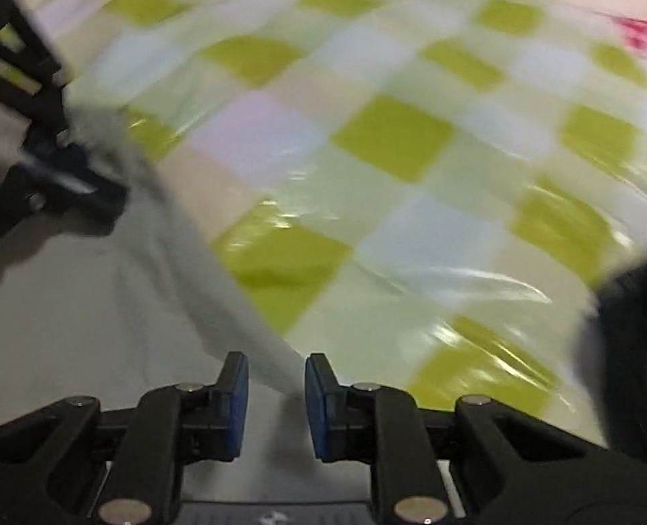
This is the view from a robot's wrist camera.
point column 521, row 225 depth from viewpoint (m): 0.26
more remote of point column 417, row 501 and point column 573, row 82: point column 573, row 82
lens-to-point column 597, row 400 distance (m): 0.20
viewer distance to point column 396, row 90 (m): 0.32
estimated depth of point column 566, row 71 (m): 0.35
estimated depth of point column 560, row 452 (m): 0.07
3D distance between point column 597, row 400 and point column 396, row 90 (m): 0.22
